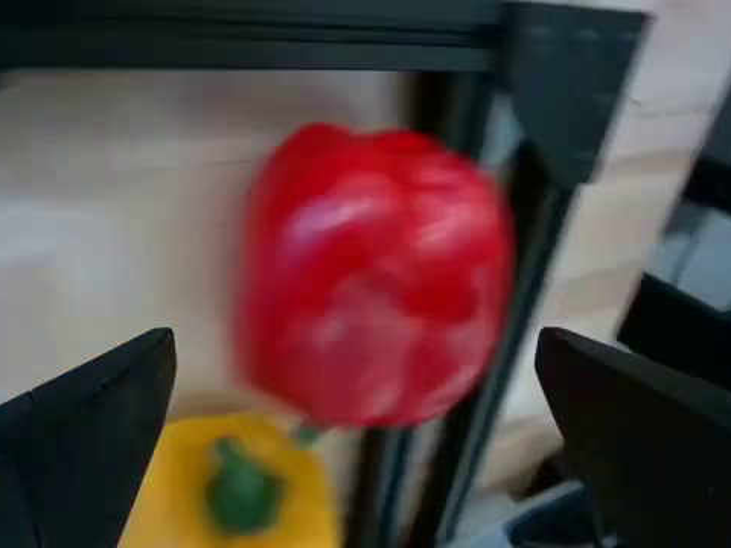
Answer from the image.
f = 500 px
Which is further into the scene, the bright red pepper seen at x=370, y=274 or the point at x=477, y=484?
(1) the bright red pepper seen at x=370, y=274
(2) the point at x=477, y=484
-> 2
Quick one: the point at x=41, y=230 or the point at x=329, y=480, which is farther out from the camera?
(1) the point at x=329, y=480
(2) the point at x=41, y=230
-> 1
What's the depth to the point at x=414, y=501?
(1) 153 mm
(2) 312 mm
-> 2
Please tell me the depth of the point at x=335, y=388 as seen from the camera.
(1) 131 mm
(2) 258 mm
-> 1
